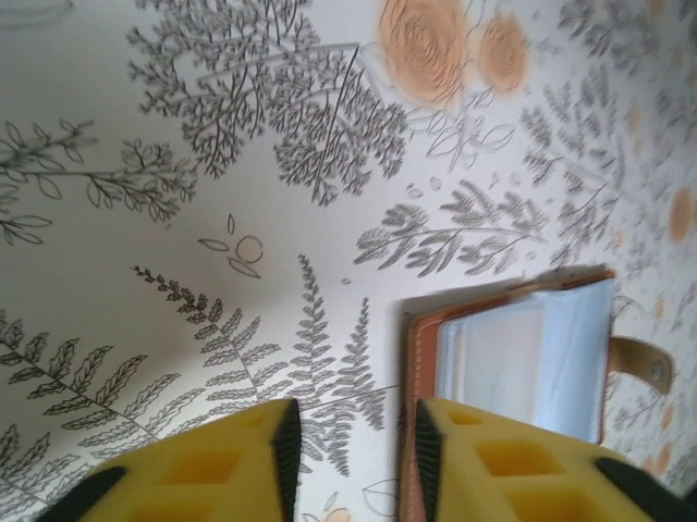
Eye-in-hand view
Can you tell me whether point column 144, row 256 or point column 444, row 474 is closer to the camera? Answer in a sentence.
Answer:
The closer one is point column 444, row 474.
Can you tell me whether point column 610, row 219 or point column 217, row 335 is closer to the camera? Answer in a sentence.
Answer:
The closer one is point column 217, row 335.
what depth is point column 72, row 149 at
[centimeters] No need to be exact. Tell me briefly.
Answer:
Looks like 9 centimetres.
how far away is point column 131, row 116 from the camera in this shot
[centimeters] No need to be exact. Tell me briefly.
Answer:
About 9 centimetres.
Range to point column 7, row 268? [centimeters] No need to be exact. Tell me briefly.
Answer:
8 centimetres, roughly.
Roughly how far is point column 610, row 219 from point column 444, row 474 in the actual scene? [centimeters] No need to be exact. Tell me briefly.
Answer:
About 21 centimetres apart.
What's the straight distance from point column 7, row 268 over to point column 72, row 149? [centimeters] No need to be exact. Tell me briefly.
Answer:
~3 centimetres
